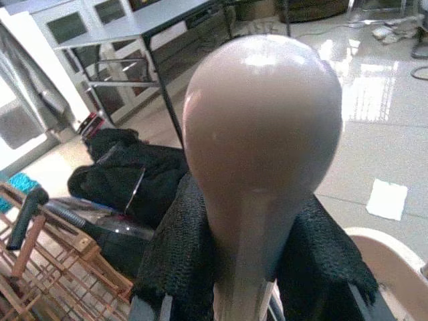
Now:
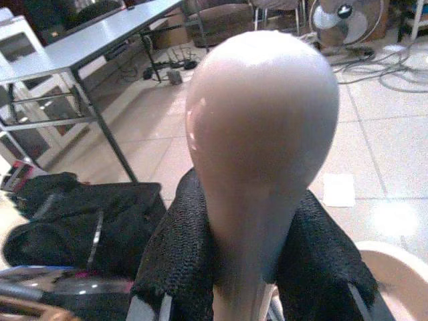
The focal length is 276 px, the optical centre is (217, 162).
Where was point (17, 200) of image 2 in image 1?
[89, 145]
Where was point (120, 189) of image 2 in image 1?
[166, 152]
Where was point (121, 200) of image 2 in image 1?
[164, 163]
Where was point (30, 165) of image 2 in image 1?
[101, 118]
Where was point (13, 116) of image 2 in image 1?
[96, 74]
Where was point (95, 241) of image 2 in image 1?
[134, 192]
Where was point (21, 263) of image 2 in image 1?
[78, 195]
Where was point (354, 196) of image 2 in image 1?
[402, 209]
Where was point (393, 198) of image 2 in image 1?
out of view
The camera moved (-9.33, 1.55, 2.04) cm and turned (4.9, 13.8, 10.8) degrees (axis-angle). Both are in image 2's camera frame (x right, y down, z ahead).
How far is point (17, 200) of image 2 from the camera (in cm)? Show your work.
Same point in image 1: (89, 145)
Lens distortion: small
Without the rotation = (89, 145) rotated by (-4.9, -13.8, -10.8) degrees = (-3, 203)
Disparity in x = -3 − 17 = -20 px
Pixels from centre = -3 − 217 = -220 px
Depth = (focal length × move right − pixels from centre × move ahead) / disparity = (276 × (-9.33) − (-220) × 2.04) / (-20) = (-2575.08 − (-448.8)) / (-20) = -2126.28 / (-20) = 106.3 cm
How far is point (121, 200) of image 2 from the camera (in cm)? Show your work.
Same point in image 1: (164, 163)
Lens distortion: small
Without the rotation = (164, 163) rotated by (-4.9, -13.8, -10.8) degrees = (94, 205)
Disparity in x = 94 − 121 = -27 px
Pixels from centre = 94 − 217 = -123 px
Depth = (focal length × move right − pixels from centre × move ahead) / disparity = (276 × (-9.33) − (-123) × 2.04) / (-27) = (-2575.08 − (-250.92)) / (-27) = -2324.16 / (-27) = 86.1 cm
